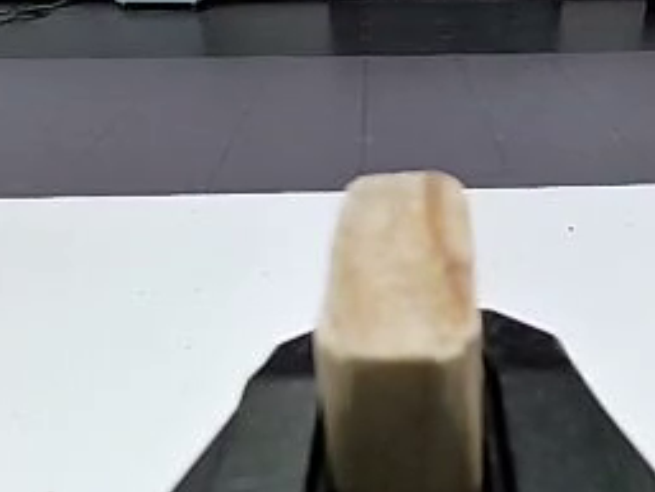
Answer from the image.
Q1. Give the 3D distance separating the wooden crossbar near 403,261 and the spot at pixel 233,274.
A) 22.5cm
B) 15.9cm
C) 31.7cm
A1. C

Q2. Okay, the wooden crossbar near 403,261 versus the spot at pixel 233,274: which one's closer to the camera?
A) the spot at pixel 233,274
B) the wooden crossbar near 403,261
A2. B

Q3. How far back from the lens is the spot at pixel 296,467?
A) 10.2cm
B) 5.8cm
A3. B

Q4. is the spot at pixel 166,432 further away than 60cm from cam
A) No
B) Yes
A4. A

